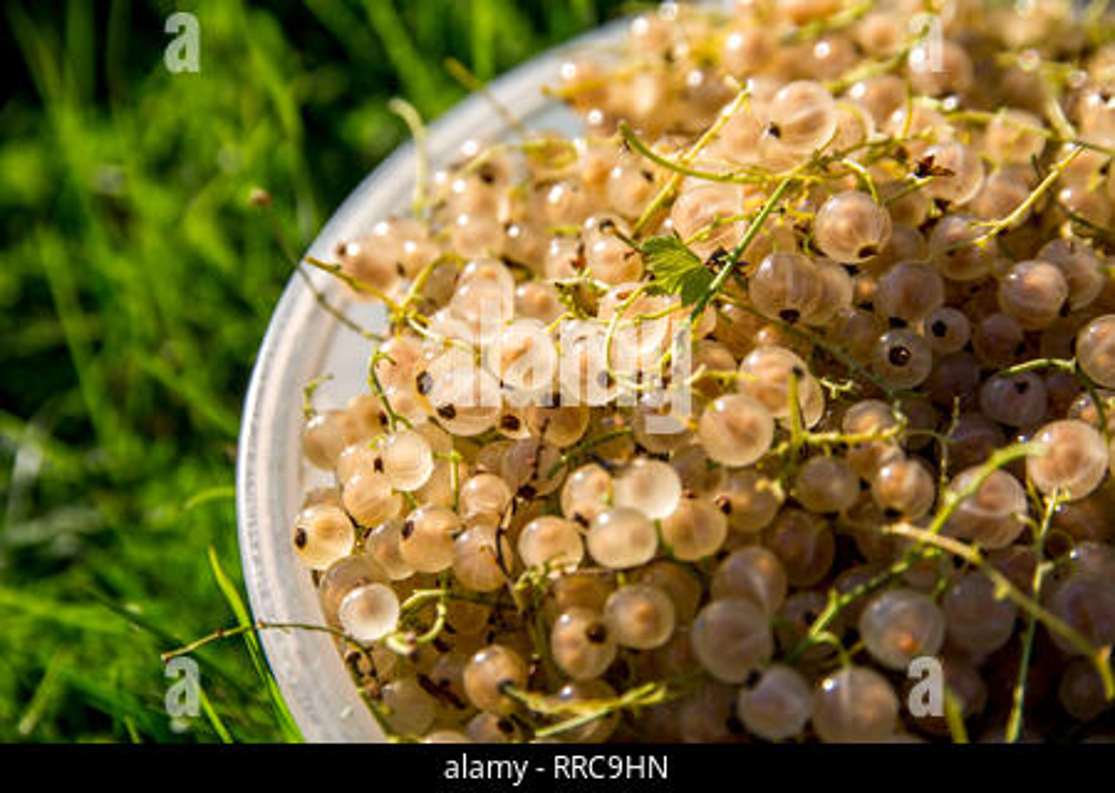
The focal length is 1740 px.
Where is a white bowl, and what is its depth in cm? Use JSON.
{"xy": [345, 363], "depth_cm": 25.3}
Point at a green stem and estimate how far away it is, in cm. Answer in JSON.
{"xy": [1031, 625], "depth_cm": 19.6}
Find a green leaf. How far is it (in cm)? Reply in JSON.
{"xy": [677, 268], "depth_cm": 21.2}
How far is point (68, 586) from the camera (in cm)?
30.0
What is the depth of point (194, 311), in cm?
32.5
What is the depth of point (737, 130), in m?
0.229
